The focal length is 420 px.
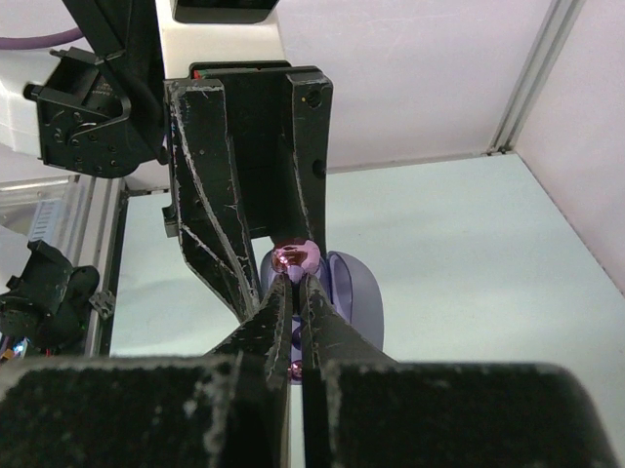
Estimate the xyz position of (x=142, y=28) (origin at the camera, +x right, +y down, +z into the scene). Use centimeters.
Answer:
(-9.3, -11.2, 22.6)

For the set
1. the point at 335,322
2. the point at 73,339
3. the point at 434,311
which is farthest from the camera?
the point at 434,311

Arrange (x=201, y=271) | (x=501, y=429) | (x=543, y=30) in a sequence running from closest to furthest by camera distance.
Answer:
(x=501, y=429)
(x=201, y=271)
(x=543, y=30)

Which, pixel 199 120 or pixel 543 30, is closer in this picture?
pixel 199 120

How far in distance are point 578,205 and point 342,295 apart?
2.157 feet

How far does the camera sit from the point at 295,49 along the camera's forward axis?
0.631 meters

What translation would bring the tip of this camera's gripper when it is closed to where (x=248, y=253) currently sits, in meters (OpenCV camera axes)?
(-0.023, -0.009, 0.036)

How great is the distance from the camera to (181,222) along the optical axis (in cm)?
21.3

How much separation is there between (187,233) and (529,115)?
74.2 cm

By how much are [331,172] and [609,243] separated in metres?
0.448

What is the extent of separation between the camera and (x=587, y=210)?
0.656 metres

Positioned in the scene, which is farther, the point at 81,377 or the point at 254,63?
the point at 254,63

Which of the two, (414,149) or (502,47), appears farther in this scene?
(414,149)

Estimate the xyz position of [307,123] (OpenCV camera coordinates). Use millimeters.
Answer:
(-3, -51, 193)

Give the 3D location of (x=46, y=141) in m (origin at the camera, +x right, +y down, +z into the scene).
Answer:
(-0.175, -0.061, 0.268)

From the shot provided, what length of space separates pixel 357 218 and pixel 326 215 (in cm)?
5.1

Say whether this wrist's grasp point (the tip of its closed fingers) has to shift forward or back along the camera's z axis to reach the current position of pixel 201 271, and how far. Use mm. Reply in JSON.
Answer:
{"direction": "forward", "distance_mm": 65}

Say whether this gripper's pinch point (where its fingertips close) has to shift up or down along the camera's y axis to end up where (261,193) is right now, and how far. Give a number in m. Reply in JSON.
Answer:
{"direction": "up", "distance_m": 0.038}

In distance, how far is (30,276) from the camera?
431 mm

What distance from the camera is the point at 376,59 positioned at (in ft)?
2.188

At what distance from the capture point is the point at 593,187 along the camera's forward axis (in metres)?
0.641

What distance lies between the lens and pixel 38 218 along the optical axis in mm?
662

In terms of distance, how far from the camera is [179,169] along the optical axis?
0.635 feet

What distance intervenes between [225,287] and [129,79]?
144mm

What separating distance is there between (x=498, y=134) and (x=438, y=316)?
43.9cm

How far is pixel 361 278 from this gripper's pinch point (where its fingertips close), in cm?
2.9

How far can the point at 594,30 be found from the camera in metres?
0.609
